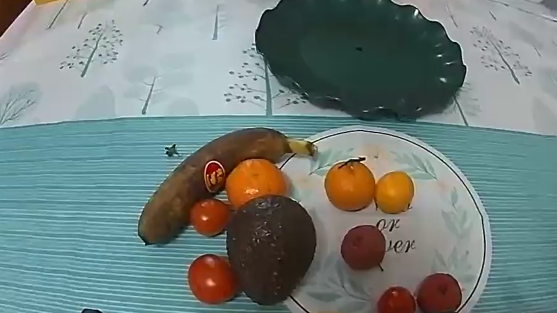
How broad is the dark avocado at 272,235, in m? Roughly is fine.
That'd be about 0.06 m.

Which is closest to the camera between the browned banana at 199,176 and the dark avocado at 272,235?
The dark avocado, I think.

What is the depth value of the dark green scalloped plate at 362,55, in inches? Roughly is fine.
The depth is 16 in.

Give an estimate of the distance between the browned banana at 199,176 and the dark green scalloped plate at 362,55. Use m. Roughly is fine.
~0.25 m

